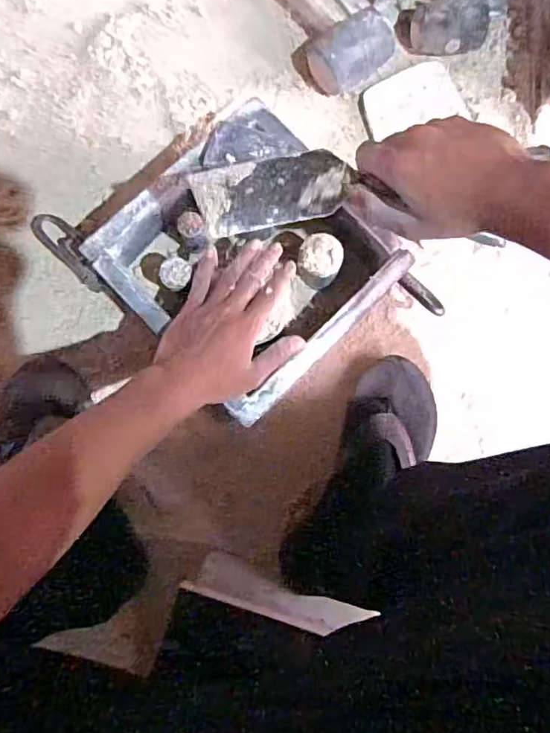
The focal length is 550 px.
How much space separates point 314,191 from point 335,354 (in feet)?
0.840

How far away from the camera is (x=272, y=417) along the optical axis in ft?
2.168

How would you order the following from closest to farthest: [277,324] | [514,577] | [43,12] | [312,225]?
1. [514,577]
2. [277,324]
3. [312,225]
4. [43,12]

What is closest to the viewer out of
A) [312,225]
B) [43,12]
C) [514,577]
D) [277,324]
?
[514,577]

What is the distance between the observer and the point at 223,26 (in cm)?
67.8

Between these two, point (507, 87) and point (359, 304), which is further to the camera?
point (507, 87)

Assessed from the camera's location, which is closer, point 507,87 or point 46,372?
point 46,372

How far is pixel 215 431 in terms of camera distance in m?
0.651

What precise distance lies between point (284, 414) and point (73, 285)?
0.290 meters

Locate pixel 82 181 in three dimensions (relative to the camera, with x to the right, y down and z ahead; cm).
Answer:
(-22.9, -22.1, 64.3)

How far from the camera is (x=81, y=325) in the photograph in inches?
24.91

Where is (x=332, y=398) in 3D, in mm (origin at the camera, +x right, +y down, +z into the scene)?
(69, 37, 654)

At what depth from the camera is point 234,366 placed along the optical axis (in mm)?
488

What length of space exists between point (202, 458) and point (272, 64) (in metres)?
0.498

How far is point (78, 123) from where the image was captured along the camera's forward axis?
658 millimetres

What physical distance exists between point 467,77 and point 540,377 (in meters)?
0.401

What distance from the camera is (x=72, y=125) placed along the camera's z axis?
656 mm

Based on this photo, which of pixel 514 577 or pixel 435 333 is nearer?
pixel 514 577

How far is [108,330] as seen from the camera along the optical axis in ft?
2.100

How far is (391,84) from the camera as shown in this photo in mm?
670

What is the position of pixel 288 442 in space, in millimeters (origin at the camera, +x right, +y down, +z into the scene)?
(16, 89, 661)

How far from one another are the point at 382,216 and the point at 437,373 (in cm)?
31.5

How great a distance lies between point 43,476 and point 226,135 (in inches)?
14.03
